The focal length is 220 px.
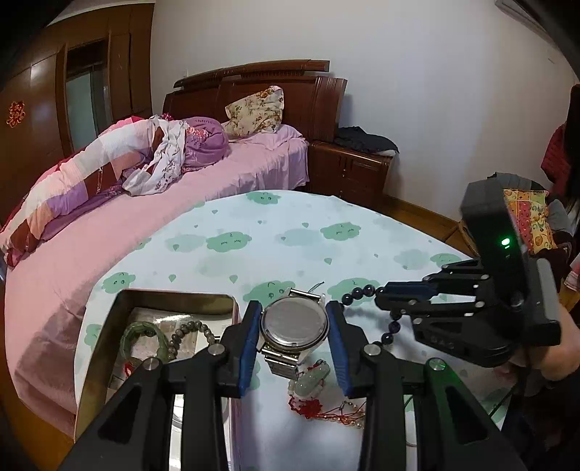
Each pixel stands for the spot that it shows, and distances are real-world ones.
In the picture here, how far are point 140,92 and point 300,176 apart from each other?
2.85m

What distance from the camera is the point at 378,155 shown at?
1242mm

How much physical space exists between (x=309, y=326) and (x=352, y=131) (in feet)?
5.36

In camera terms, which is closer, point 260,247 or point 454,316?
point 454,316

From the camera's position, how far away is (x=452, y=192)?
134.6cm

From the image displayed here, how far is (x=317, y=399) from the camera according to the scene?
0.583 ft

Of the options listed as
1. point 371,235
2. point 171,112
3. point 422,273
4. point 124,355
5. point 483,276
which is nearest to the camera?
point 483,276

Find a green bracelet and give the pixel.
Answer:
(141, 337)

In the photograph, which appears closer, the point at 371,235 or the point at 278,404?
the point at 278,404

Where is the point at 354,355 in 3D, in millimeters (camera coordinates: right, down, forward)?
(24, 40, 76)

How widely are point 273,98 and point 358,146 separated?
0.69 meters

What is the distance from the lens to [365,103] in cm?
130.2

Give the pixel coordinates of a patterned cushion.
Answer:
(529, 217)

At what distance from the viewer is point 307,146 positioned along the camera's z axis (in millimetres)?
1352

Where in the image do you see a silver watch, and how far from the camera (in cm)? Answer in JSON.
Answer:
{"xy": [294, 322], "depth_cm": 10.5}

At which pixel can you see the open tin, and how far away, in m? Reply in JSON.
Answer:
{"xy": [174, 297], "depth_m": 0.215}

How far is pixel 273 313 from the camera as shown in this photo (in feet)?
0.36

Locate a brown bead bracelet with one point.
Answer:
(187, 329)

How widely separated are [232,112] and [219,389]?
1.77 meters

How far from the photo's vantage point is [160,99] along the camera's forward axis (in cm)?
214.8

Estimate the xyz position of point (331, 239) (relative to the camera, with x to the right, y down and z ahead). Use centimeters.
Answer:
(6.2, -1.6, 35.3)

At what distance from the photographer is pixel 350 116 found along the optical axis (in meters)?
1.42
